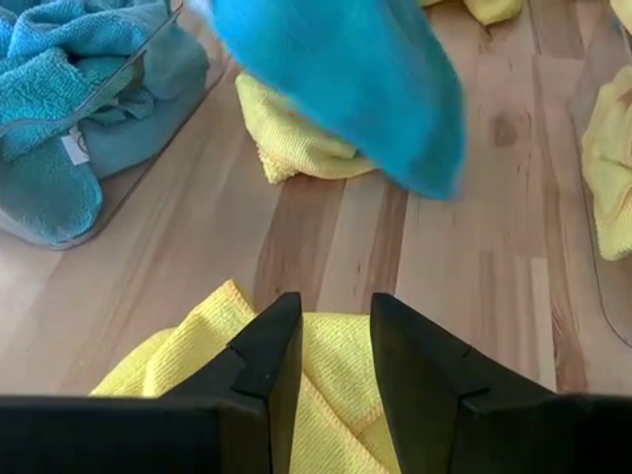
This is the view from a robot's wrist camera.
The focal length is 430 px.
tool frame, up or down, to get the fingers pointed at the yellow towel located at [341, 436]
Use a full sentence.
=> For pointing at the yellow towel located at [341, 436], the required vertical shift in the tool frame is down.
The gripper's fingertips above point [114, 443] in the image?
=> Yes.
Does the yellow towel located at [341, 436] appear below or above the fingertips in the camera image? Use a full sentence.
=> The yellow towel located at [341, 436] appears below the fingertips in the camera image.
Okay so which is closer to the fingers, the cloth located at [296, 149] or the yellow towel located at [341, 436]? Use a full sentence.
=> When the cloth located at [296, 149] and the yellow towel located at [341, 436] are compared by distance to the fingertips, the closer is the yellow towel.
